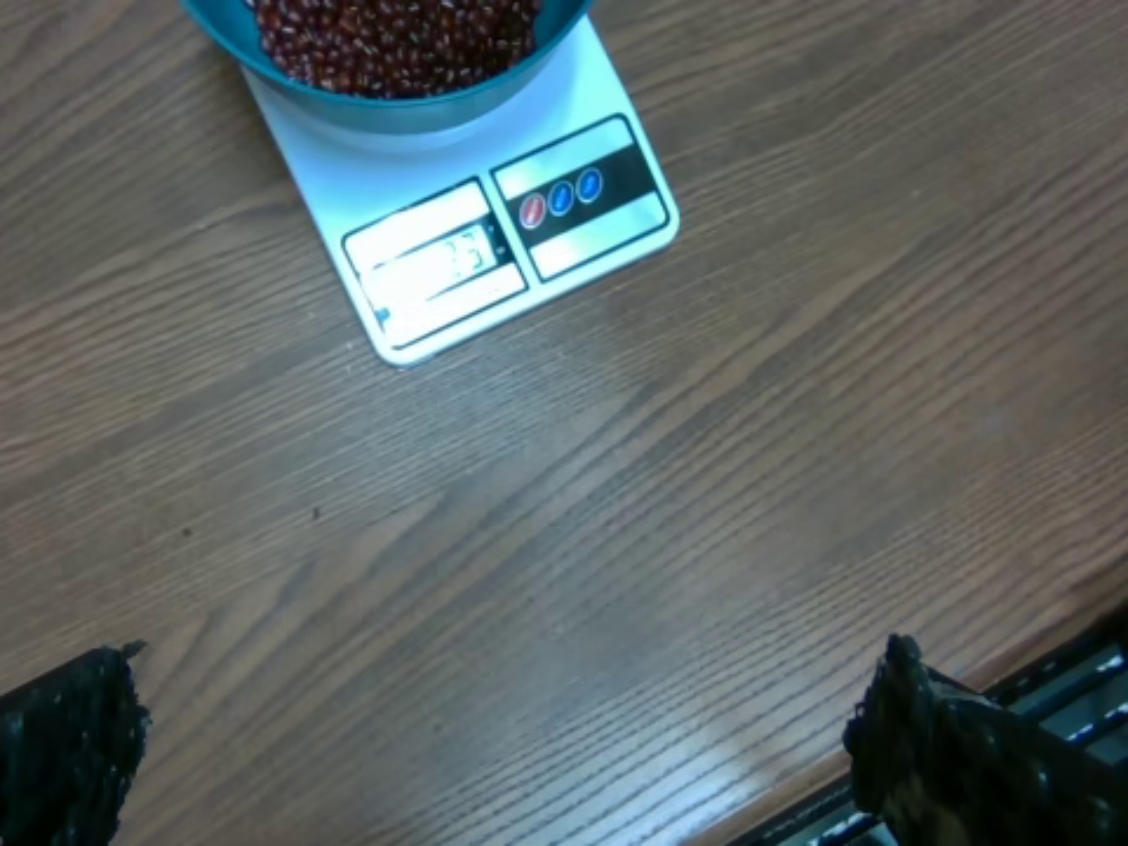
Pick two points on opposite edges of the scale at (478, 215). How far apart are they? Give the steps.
True size ≈ 15.2 cm
Opposite edges: (315, 225), (619, 83)
Size in the image = √((619 - 315)² + (225 - 83)²) = 336 px
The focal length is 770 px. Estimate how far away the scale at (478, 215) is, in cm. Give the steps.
Depth = focal length · true size / size in the image = 770 · 15.2 / 336 = 34.8 cm
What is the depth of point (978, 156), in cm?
37.9
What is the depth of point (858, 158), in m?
0.37
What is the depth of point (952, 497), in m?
0.37
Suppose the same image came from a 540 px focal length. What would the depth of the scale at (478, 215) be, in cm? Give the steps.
Depth = focal length · true size / size in the image = 540 · 15.2 / 336 = 24.4 cm
